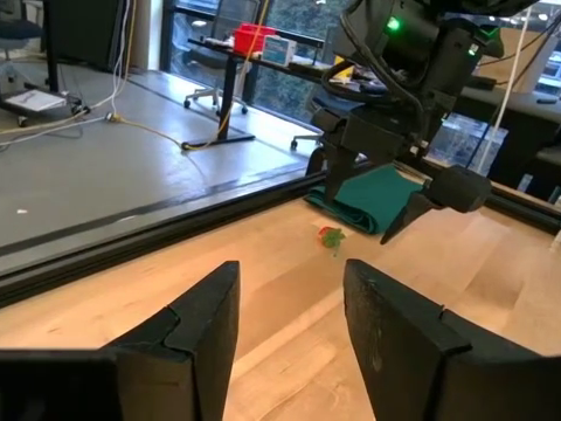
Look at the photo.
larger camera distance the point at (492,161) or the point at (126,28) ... point at (126,28)
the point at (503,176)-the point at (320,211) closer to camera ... point at (320,211)
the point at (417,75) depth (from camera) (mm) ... 341
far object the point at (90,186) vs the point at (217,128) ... point at (217,128)
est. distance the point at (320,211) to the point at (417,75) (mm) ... 234
